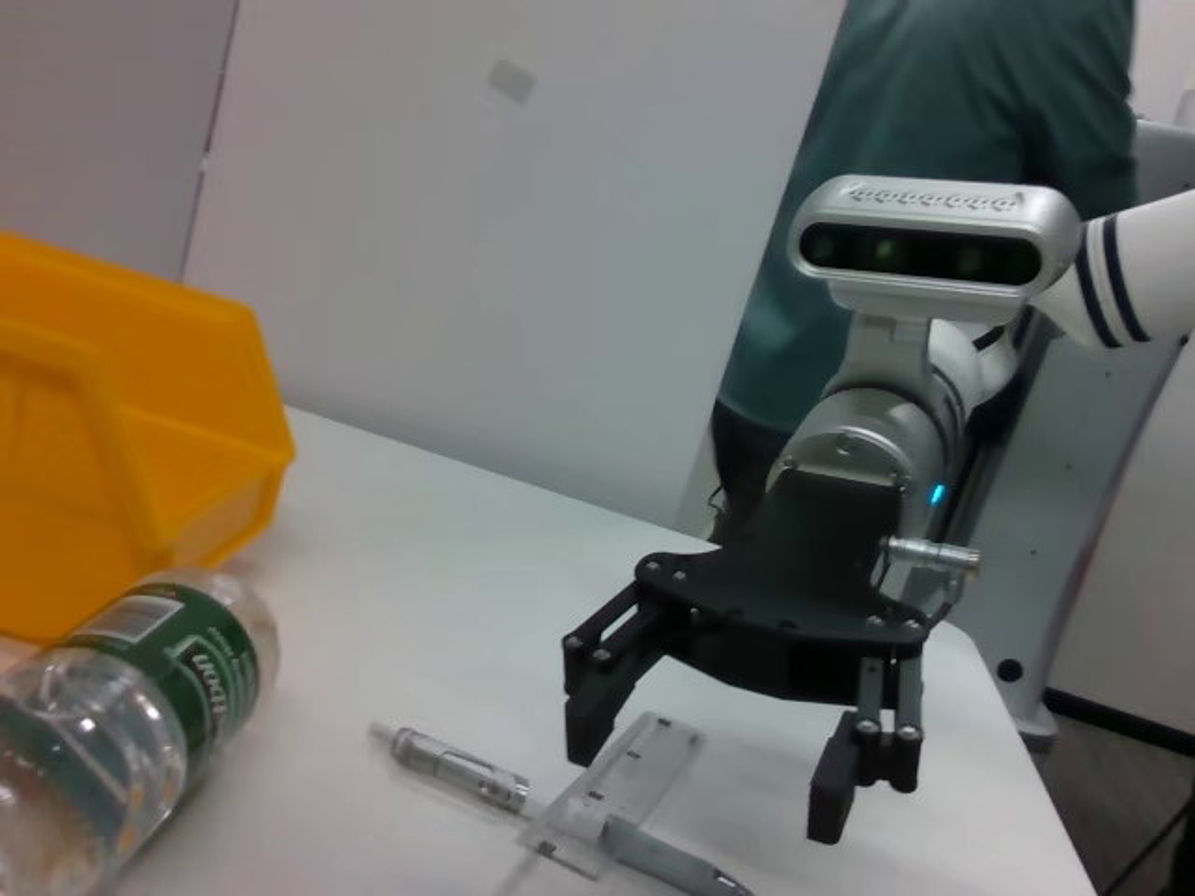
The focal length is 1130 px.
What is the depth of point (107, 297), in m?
0.513
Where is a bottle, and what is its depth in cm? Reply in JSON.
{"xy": [112, 719], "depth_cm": 30.4}
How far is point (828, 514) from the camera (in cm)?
37.7
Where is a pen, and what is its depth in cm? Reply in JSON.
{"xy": [449, 762], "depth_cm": 41.4}
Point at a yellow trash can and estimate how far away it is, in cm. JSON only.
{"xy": [112, 467], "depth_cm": 39.6}
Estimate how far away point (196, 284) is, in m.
0.840
